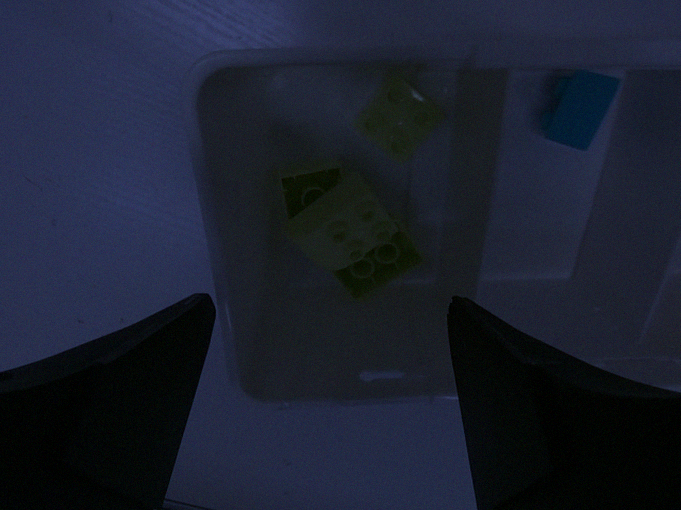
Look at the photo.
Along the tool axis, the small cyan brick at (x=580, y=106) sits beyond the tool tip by 9 cm.
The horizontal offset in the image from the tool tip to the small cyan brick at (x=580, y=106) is 11 cm to the right.
